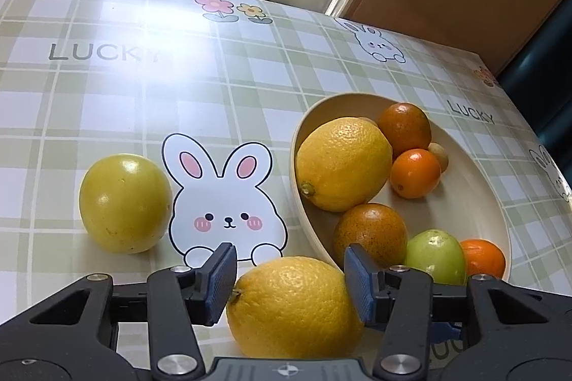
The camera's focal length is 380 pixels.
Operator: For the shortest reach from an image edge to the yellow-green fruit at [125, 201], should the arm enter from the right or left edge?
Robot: left
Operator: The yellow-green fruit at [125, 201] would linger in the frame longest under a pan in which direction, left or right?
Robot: left
